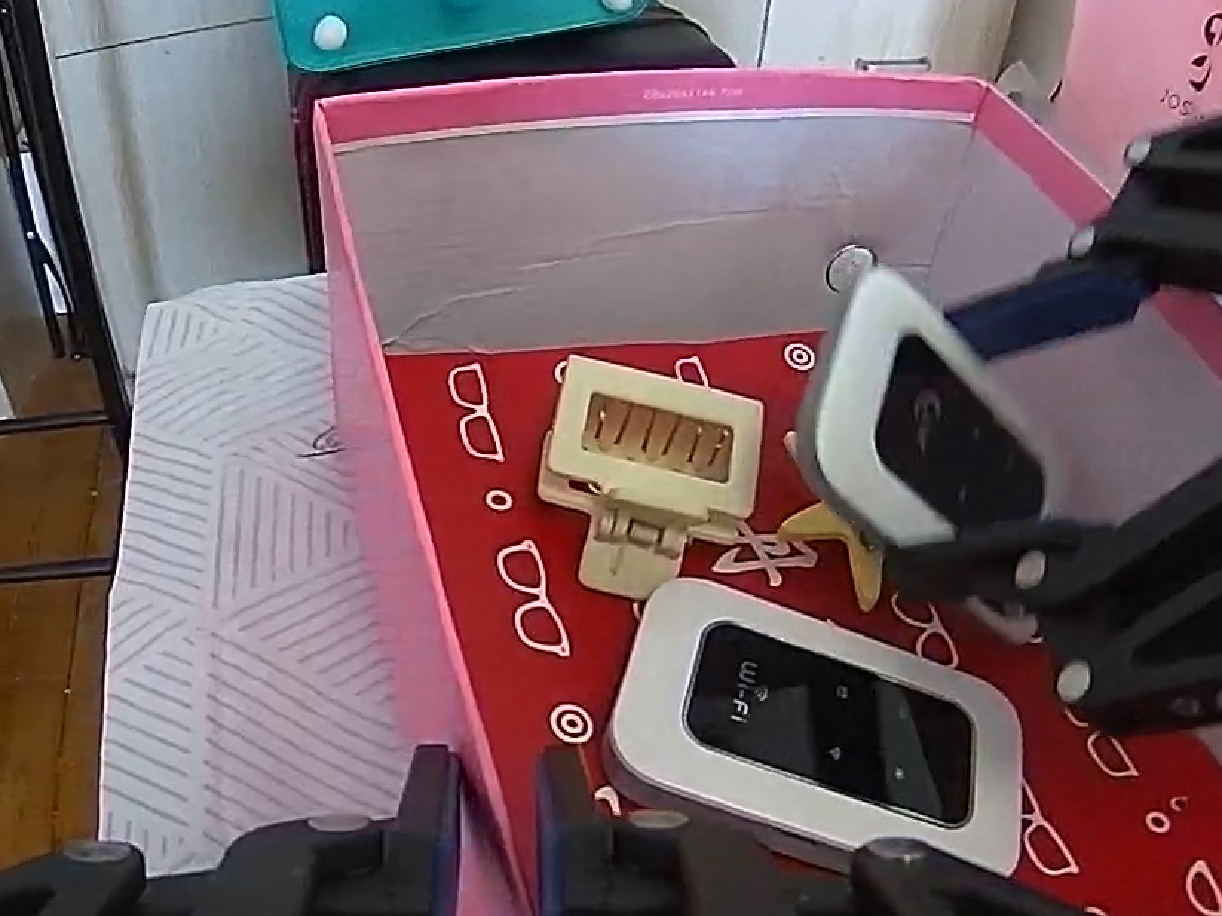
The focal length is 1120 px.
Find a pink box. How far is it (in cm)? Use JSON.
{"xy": [652, 101], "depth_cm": 29.0}
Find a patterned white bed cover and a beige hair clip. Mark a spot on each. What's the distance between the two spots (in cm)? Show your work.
Patterned white bed cover: pixel (232, 579), depth ≈ 29.7 cm
Beige hair clip: pixel (645, 462), depth ≈ 27.1 cm
Gap across the image ≈ 11.2 cm
Depth gap = 29.7 - 27.1 = 2.6 cm
Total distance = √(gap across the image² + depth gap²) = √(11.2² + 2.6²) = 11.5 cm
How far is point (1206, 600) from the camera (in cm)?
15.5
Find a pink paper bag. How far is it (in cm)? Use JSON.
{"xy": [1197, 20], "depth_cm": 77.8}
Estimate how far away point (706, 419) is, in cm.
26.8
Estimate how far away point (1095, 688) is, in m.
0.17
